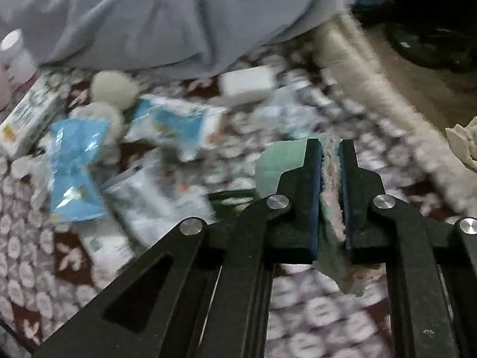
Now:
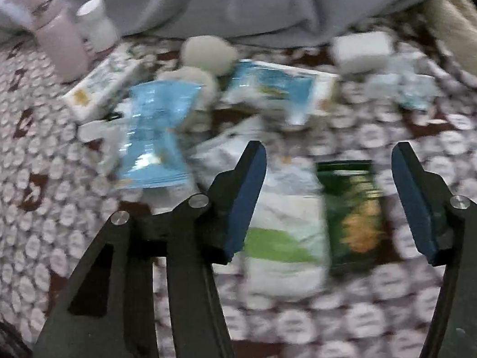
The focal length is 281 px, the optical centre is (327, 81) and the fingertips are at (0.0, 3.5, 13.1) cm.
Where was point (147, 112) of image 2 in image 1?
[65, 150]
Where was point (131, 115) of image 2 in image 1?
[52, 152]
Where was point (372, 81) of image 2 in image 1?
[258, 113]
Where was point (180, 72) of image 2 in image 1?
[90, 107]
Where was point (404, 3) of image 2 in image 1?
[292, 33]
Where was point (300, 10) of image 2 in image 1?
[193, 45]
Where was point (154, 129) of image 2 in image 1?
[73, 166]
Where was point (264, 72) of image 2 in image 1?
[159, 112]
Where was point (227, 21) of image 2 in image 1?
[130, 55]
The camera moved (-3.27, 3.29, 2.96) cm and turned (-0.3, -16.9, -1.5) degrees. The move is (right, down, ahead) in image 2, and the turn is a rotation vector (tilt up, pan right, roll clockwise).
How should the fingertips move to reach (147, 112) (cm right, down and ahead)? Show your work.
Match in image 1: (65, 150)
Lens distortion: too large to triangulate
Depth: about 21.7 cm
Right of the camera: about -16.5 cm
Down from the camera: about 2.8 cm
From the fingertips = (right, down, depth) - fingertips = (-16.5, 2.8, 21.7) - (0.0, 3.5, 13.1) = (-16.5, -0.7, 8.6) cm
Between the fingers? no
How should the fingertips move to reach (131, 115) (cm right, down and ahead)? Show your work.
Match in image 1: (52, 152)
Lens distortion: too large to triangulate
Depth: about 22.1 cm
Right of the camera: about -19.0 cm
Down from the camera: about 3.3 cm
From the fingertips = (right, down, depth) - fingertips = (-19.0, 3.3, 22.1) - (0.0, 3.5, 13.1) = (-19.0, -0.2, 9.0) cm
Between the fingers? no
